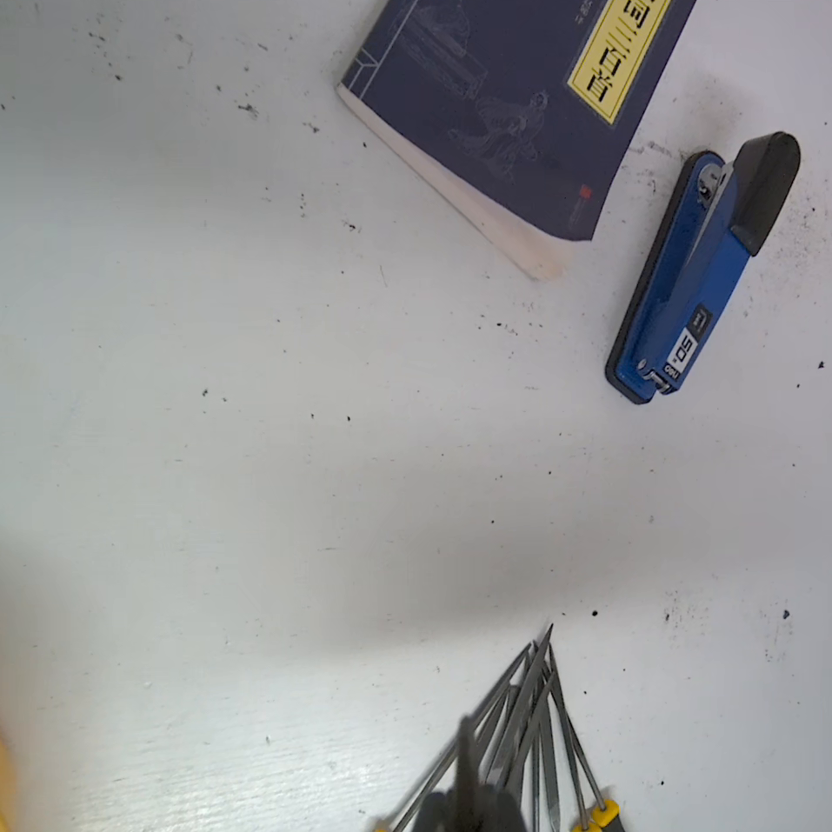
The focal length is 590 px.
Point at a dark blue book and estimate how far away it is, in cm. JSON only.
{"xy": [502, 76], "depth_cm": 28.7}
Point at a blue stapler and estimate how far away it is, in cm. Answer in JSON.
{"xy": [728, 199], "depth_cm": 33.3}
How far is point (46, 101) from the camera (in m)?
0.216
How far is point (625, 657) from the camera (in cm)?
37.4
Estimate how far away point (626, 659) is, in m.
0.375
